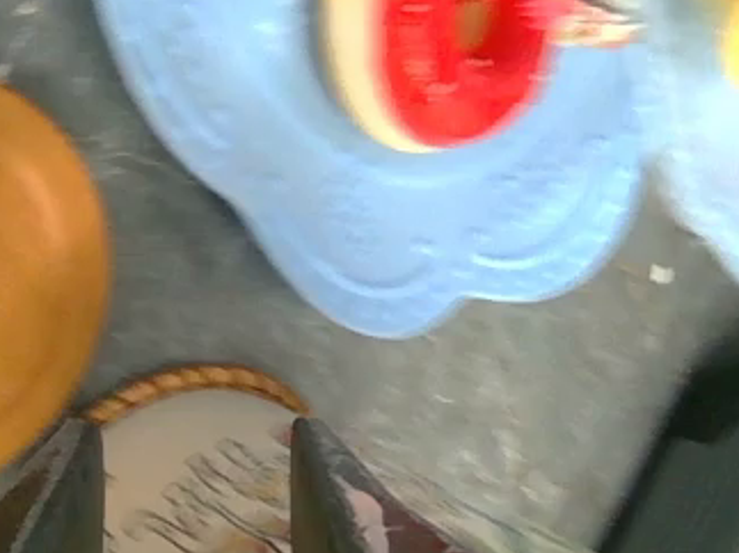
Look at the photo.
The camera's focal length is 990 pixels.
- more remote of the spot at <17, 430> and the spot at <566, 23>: The spot at <566, 23>.
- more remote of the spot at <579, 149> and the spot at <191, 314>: The spot at <579, 149>.
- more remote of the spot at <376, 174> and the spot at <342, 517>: The spot at <376, 174>.
